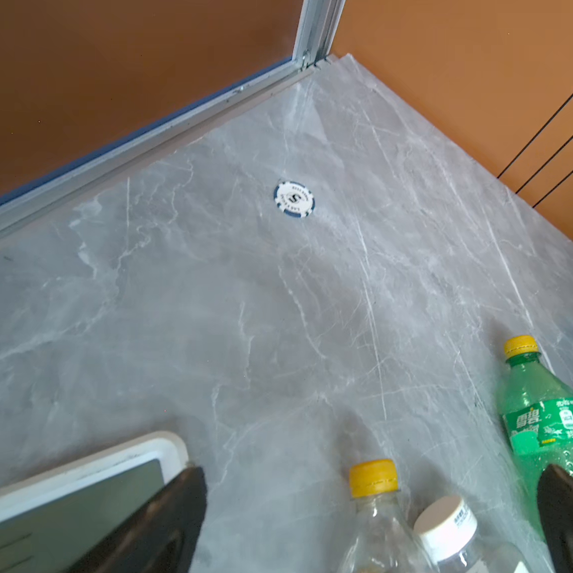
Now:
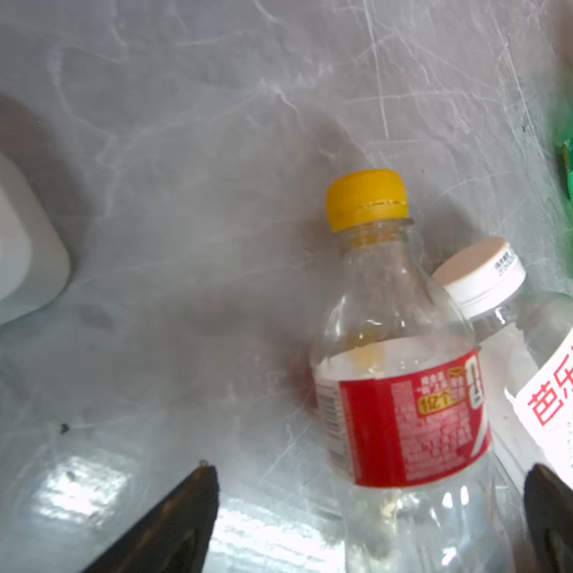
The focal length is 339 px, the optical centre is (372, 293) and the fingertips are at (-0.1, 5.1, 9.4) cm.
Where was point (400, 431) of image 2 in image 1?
out of view
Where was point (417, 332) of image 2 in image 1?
[406, 570]
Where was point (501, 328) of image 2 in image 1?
[464, 569]
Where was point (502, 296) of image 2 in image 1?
[461, 543]
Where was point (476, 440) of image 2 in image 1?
out of view
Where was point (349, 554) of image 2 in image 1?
out of view
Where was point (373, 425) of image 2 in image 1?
out of view
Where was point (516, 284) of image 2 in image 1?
[470, 533]
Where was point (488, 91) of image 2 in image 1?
[449, 382]
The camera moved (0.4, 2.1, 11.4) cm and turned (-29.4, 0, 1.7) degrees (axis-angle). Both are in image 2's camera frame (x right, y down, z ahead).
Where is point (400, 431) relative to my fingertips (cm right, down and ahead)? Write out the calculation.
Same point in image 1: out of view, so can't triangulate
Depth ≈ 10.0 cm
Right of the camera ≈ 0.8 cm
Down from the camera ≈ 3.8 cm
Offset = (right, down, depth) - fingertips = (0.8, 3.8, 10.0) - (-0.1, 5.1, 9.4) = (0.9, -1.3, 0.6) cm
Between the fingers? maybe
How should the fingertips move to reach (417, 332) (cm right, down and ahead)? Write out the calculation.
Same point in image 1: (406, 570)
Lens distortion: small, but non-square pixels can throw off triangulation
Depth ≈ 10.9 cm
Right of the camera = (x - centre x) * depth / focal length = (417 - 372) * 10.9 / 339 = 1.4 cm
Down from the camera = (y - centre y) * depth / focal length = (332 - 293) * 10.9 / 339 = 1.3 cm
Offset = (right, down, depth) - fingertips = (1.4, 1.3, 10.9) - (-0.1, 5.1, 9.4) = (1.5, -3.8, 1.5) cm
Between the fingers? no
